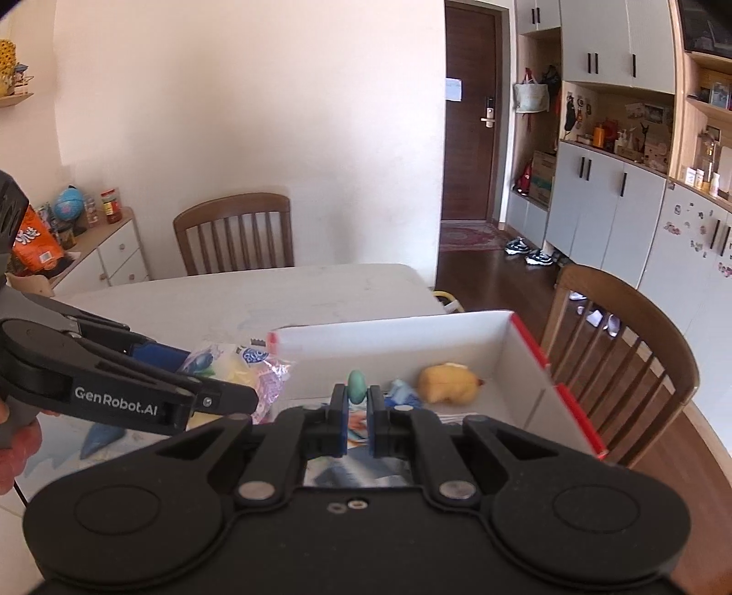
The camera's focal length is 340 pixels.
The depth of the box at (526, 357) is 0.3m.
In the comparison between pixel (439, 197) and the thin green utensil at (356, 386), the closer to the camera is the thin green utensil at (356, 386).
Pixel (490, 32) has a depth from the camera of 2.0m.
